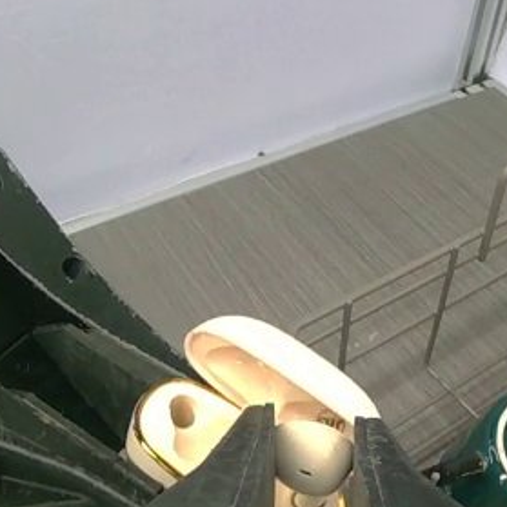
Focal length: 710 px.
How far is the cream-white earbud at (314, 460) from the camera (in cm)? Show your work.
Physical size ≈ 1.5 cm
Edges: (314, 420), (314, 497)
Size in pixels = 497 − 420 = 77 px
Distance from the camera = focal length × physical size ÷ size in pixels = 710 × 1.5 ÷ 77 = 13.8 cm
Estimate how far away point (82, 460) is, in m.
0.162
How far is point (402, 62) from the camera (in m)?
0.846
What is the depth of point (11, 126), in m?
0.629
